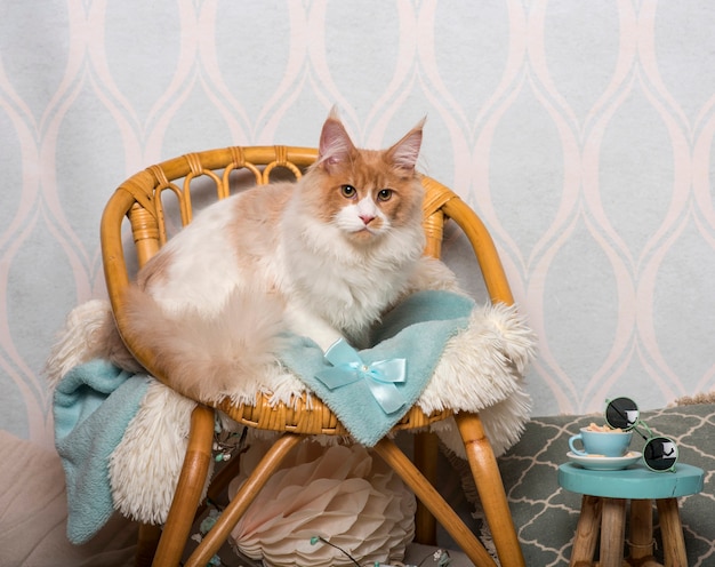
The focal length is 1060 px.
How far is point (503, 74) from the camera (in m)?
1.894
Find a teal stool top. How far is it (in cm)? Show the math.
Pixel: (632, 481)
Edges: (559, 480), (701, 482)
Size in pixels = √((701 − 559)² + (482 − 480)²) = 142 px
True size ≈ 17.5 cm
Distance from the camera = focal length × true size ÷ size in pixels = 1060 × 17.5 ÷ 142 = 130.6 cm
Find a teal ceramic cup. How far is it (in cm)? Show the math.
Pixel: (601, 442)
Edges: (569, 444), (629, 442)
Size in pixels = √((629 − 569)² + (444 − 442)²) = 60 px
True size ≈ 7.8 cm
Distance from the camera = focal length × true size ÷ size in pixels = 1060 × 7.8 ÷ 60 = 137.8 cm
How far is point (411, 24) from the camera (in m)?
1.889
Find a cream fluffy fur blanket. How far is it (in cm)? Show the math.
Pixel: (167, 413)
Edges: (50, 385), (523, 375)
Size in pixels = √((523 − 50)² + (385 − 375)²) = 473 px
True size ≈ 63.8 cm
Distance from the camera = focal length × true size ÷ size in pixels = 1060 × 63.8 ÷ 473 = 143.0 cm
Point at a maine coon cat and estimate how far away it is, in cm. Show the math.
Pixel: (286, 265)
Edges: (149, 345), (420, 185)
Size in pixels = √((420 − 149)² + (345 − 185)²) = 315 px
True size ≈ 45.0 cm
Distance from the camera = focal length × true size ÷ size in pixels = 1060 × 45.0 ÷ 315 = 151.4 cm
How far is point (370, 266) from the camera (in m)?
1.516
